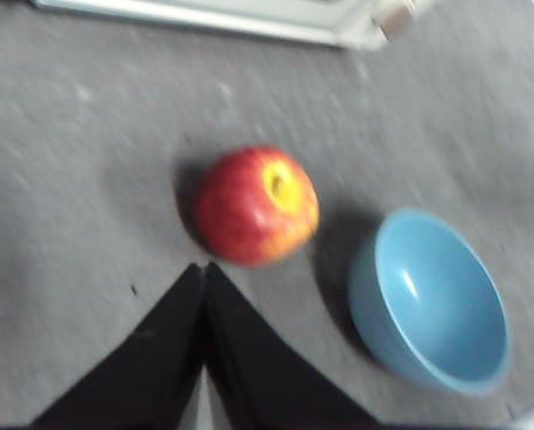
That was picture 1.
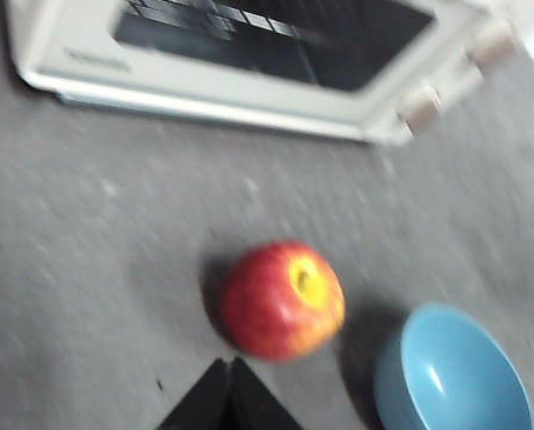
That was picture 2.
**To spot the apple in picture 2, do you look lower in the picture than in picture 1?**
yes

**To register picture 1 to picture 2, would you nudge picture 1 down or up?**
down

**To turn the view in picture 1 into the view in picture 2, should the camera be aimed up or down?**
up

